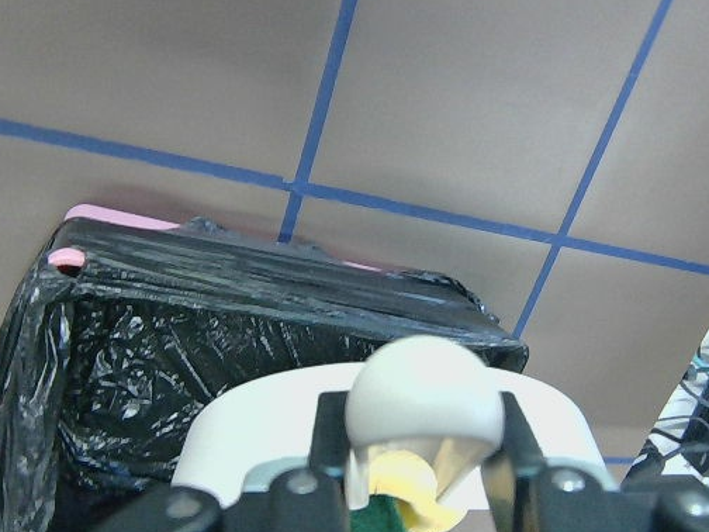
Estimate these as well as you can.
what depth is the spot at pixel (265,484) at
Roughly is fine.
112 millimetres
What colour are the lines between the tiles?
The lines between the tiles are blue.
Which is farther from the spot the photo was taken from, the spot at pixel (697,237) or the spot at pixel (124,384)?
The spot at pixel (697,237)
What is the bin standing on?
A tiled surface
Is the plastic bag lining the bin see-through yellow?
No, the plastic bag lining the bin is black.
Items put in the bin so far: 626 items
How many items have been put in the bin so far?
So far, 626 items have been put in the bin.
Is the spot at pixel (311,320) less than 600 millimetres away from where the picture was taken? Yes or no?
Yes
